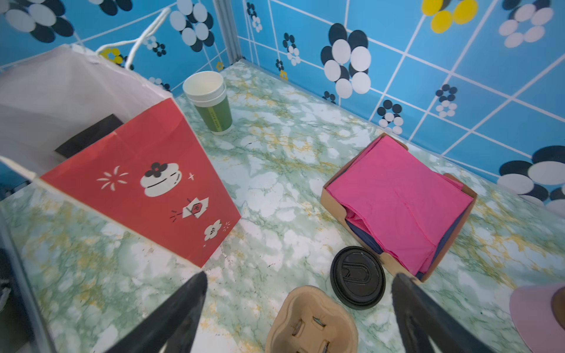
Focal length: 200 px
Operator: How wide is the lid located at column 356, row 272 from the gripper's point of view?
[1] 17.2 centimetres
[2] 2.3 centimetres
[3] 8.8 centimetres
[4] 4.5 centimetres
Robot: 3
